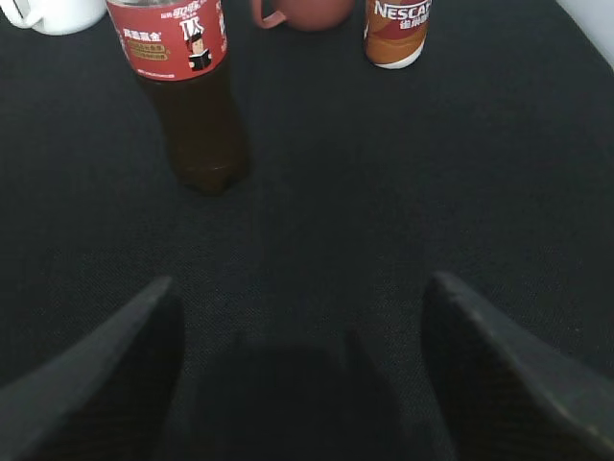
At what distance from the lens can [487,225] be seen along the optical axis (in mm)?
259

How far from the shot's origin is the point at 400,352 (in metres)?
0.219

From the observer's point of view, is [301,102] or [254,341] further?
[301,102]

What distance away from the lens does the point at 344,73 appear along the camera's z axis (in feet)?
1.112

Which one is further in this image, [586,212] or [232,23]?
[232,23]

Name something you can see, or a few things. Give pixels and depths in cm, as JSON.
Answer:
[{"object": "Nescafe can", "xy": [396, 31], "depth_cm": 31.3}]

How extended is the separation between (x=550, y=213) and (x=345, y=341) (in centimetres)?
13.6

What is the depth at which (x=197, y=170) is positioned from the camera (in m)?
0.263

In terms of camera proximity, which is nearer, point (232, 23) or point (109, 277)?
point (109, 277)

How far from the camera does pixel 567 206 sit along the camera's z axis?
0.264 m

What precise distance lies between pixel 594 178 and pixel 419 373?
0.159 m

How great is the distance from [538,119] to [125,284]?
0.875 feet

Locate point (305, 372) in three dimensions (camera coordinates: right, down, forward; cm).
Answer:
(-0.2, 7.3, 21.6)

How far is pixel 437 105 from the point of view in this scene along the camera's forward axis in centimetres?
31.6

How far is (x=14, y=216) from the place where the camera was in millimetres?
276

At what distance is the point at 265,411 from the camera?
8.17 inches

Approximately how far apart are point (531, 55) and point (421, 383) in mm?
253

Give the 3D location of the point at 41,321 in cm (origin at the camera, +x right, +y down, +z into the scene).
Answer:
(-13.3, 5.4, 23.6)
